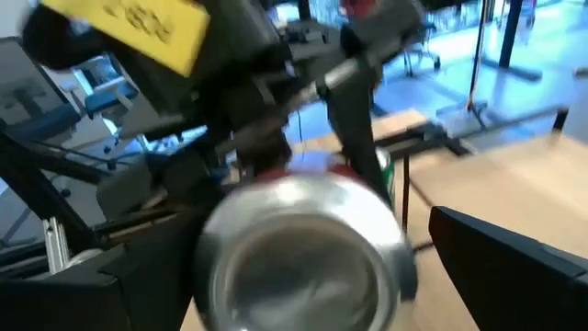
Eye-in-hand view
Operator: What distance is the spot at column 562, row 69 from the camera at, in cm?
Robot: 252.0 cm.
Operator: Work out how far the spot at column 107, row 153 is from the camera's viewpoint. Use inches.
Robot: 107.1 in.
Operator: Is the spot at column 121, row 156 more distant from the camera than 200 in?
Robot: No.
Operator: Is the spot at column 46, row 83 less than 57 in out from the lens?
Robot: No.
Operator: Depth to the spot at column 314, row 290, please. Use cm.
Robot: 8.3 cm.
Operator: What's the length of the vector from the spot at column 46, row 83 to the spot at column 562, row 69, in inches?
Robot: 169.7 in.
